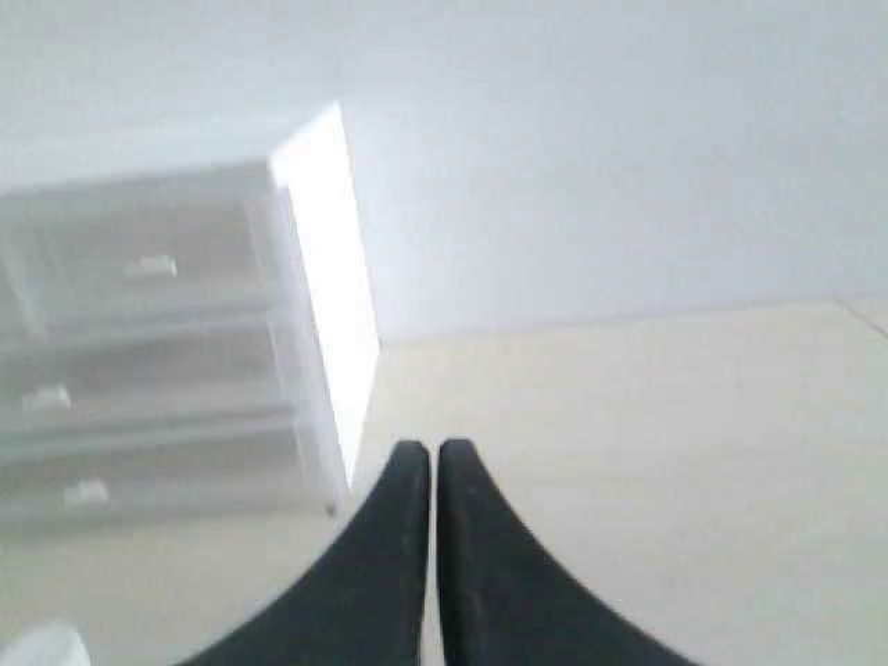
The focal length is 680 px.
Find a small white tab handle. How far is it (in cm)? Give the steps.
Position in the image: (161, 264)
Opposite edges: (125, 268), (176, 265)
Size in pixels = √((176 - 125)² + (268 - 265)²) = 51 px
Actual size ≈ 3.3 cm
Depth = focal length · actual size / size in pixels = 680 · 3.3 / 51 = 44.0 cm
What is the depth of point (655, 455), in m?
0.484
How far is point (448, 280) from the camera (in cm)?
69.1
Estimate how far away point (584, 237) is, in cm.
67.1
